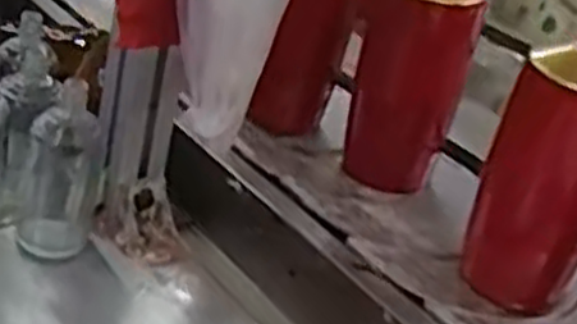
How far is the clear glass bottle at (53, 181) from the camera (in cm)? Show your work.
Edges: (76, 78), (46, 260)
Actual size ≈ 12.8 cm
Apparent size = √((76 - 46)² + (260 - 78)²) = 184 px
Focal length ≈ 930 px
Depth = focal length × actual size / apparent size = 930 × 12.8 / 184 = 64.7 cm
